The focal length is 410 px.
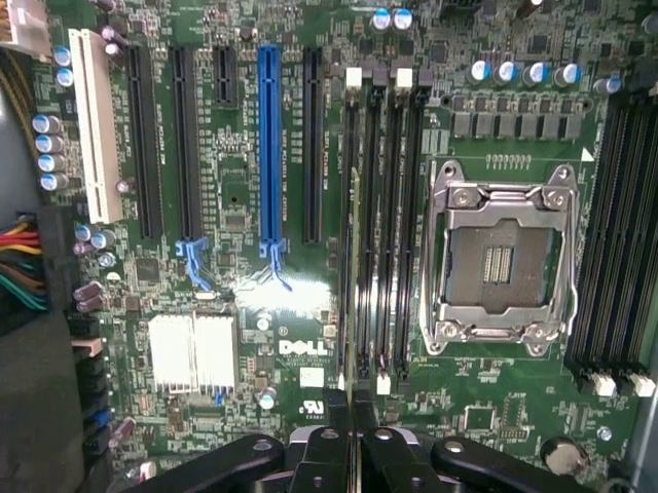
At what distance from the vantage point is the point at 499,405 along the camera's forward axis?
9.03 inches

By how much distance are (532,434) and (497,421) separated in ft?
0.076

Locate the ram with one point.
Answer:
[352, 287]

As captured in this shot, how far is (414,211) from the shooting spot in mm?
203

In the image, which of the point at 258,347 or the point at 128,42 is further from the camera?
the point at 258,347

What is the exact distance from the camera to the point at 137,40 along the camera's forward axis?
188 mm

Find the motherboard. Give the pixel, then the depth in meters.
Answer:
(236,205), 0.206 meters

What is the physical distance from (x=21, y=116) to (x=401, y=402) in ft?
0.800

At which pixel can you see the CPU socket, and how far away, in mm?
[500,257], 207 mm

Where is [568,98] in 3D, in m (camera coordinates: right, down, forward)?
(0.114, -0.073, 0.190)

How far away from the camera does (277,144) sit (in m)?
0.193

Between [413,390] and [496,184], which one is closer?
[496,184]

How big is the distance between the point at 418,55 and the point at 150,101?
12.8 cm

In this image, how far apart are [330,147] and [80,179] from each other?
12.8cm

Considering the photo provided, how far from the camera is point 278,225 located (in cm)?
20.1

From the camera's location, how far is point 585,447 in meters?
0.235

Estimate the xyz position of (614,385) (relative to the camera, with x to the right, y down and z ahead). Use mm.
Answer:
(147, 69, 206)

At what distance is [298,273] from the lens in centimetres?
21.3

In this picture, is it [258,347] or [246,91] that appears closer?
[246,91]

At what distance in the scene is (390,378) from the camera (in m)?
0.220
